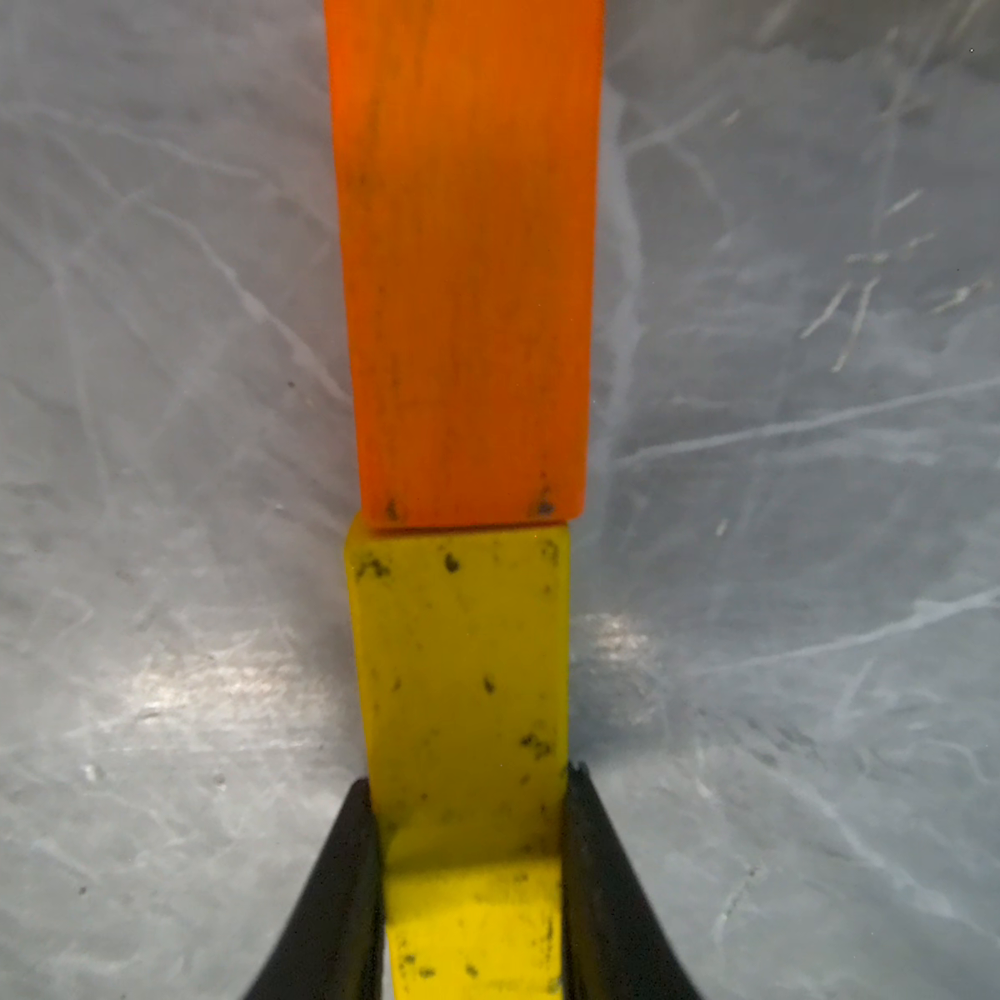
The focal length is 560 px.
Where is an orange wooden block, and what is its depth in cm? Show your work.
Pixel: (463, 81)
Edges: (343, 264), (592, 264)
Apparent size = 592 − 343 = 249 px
Physical size ≈ 2.8 cm
Distance from the camera = focal length × physical size ÷ apparent size = 560 × 2.8 ÷ 249 = 6.3 cm
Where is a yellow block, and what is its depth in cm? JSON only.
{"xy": [457, 598], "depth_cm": 7.4}
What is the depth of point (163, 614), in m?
0.088
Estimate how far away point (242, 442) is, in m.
0.081
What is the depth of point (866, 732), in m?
0.105
